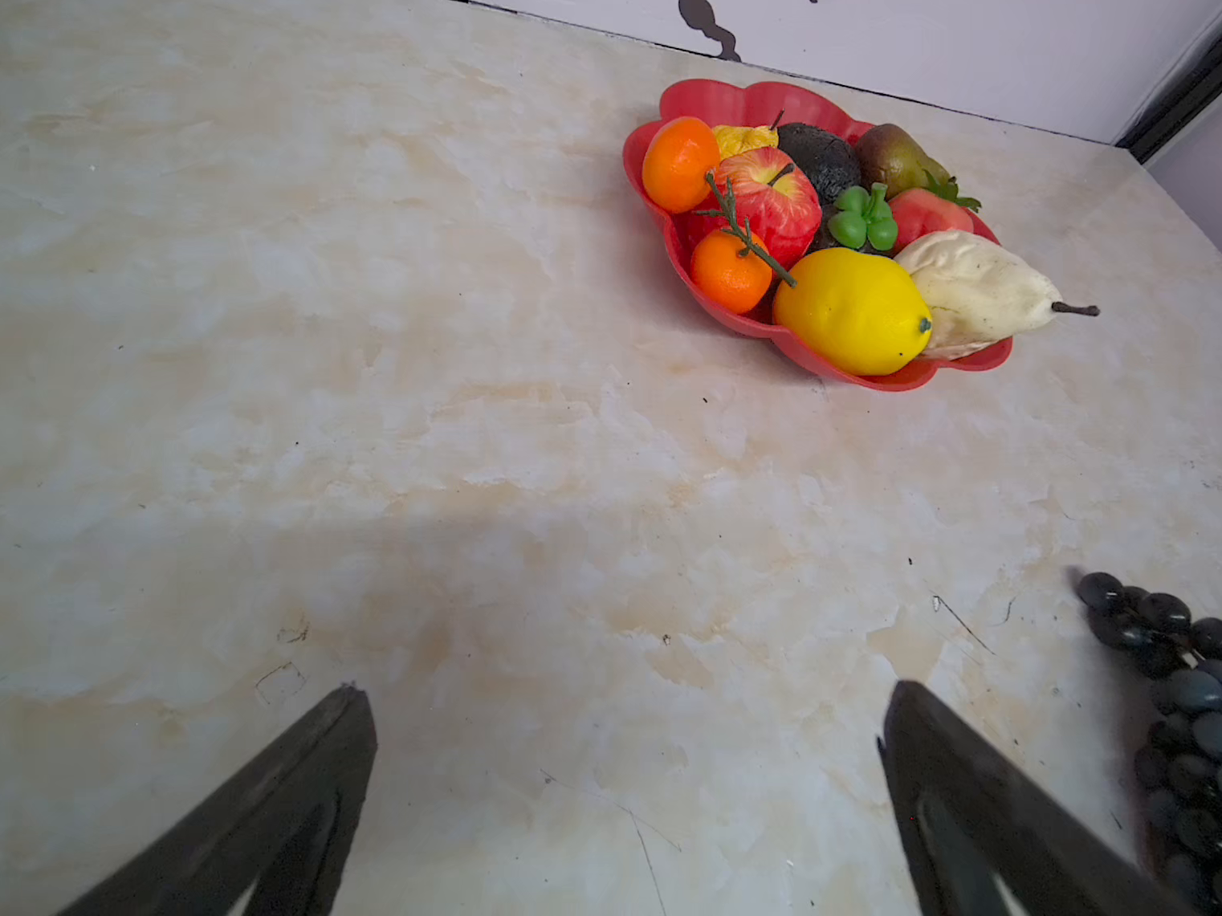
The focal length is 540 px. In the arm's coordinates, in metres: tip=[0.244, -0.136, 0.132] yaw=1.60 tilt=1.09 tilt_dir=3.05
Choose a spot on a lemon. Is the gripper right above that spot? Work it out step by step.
Lemon: pixel (851, 308)
Where the gripper would land: (540, 768)
Gap right in the picture ~ 0.126 m
Gap up in the picture ~ 0.175 m
Picture right, in the arm's axes = (cos(yaw), sin(yaw)) = (cos(1.60), sin(1.60)) = (-0.029, 1.000)
Picture up, in the arm's axes = (-sin(yaw), cos(yaw)) = (-1.000, -0.029)
Move = gap right * picture right + gap up * picture up = 0.126 * (-0.029, 1.000) + 0.175 * (-1.000, -0.029) = (-0.179, 0.121) m
Goal = tip + move = (0.244, -0.136) + (-0.179, 0.121) = (0.065, -0.015) m
Distance to move = sqrt((-0.179)**2 + 0.121**2) = 0.216 m
Lined up (within 0.02 m)? 0.216 >= 0.02, so no
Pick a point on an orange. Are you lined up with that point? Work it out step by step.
Orange: pixel (686, 151)
Where the gripper would land: (540, 768)
Gap right in the picture ~ 0.042 m
Gap up in the picture ~ 0.242 m
Picture right, in the arm's axes = (cos(yaw), sin(yaw)) = (cos(1.60), sin(1.60)) = (-0.029, 1.000)
Picture up, in the arm's axes = (-sin(yaw), cos(yaw)) = (-1.000, -0.029)
Move = gap right * picture right + gap up * picture up = 0.042 * (-0.029, 1.000) + 0.242 * (-1.000, -0.029) = (-0.243, 0.035) m
Goal = tip + move = (0.244, -0.136) + (-0.243, 0.035) = (0.001, -0.101) m
Distance to move = sqrt((-0.243)**2 + 0.035**2) = 0.246 m
Lined up (within 0.02 m)? 0.246 >= 0.02, so no
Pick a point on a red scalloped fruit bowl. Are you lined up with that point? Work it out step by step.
Red scalloped fruit bowl: pixel (712, 101)
Where the gripper would land: (540, 768)
Gap right in the picture ~ 0.080 m
Gap up in the picture ~ 0.363 m
Picture right, in the arm's axes = (cos(yaw), sin(yaw)) = (cos(1.60), sin(1.60)) = (-0.029, 1.000)
Picture up, in the arm's axes = (-sin(yaw), cos(yaw)) = (-1.000, -0.029)
Move = gap right * picture right + gap up * picture up = 0.080 * (-0.029, 1.000) + 0.363 * (-1.000, -0.029) = (-0.365, 0.069) m
Goal = tip + move = (0.244, -0.136) + (-0.365, 0.069) = (-0.121, -0.067) m
Distance to move = sqrt((-0.365)**2 + 0.069**2) = 0.371 m
Lined up (within 0.02 m)? 0.371 >= 0.02, so no
